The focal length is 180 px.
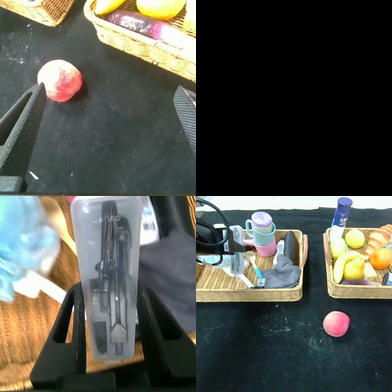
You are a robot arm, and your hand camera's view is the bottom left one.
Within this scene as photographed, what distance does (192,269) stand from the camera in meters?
0.21

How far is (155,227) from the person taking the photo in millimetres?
239

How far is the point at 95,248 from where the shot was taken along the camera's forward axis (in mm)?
102

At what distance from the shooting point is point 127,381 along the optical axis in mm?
265

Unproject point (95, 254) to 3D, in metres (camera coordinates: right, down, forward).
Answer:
(-0.001, -0.023, 0.104)

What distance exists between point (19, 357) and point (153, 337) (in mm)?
218

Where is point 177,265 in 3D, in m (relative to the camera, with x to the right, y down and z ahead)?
(0.096, -0.034, 0.211)

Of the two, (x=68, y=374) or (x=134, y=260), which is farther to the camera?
(x=134, y=260)

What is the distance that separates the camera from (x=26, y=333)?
0.24m

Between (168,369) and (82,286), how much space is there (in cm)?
7.1

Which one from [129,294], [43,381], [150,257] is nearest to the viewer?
[43,381]

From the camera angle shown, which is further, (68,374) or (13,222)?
(13,222)

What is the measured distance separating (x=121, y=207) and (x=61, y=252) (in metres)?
0.17

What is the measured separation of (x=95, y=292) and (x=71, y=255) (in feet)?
0.51

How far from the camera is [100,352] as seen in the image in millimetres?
137

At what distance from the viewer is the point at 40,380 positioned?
0.207 feet

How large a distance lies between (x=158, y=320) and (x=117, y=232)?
0.05 m

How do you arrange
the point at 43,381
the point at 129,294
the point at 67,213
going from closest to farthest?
the point at 43,381 → the point at 129,294 → the point at 67,213

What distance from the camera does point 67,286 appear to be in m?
0.25

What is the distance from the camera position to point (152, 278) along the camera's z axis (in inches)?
9.54

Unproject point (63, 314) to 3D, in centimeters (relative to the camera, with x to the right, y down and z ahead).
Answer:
(-1.9, 1.1, 9.6)

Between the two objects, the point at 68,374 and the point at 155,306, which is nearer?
the point at 68,374
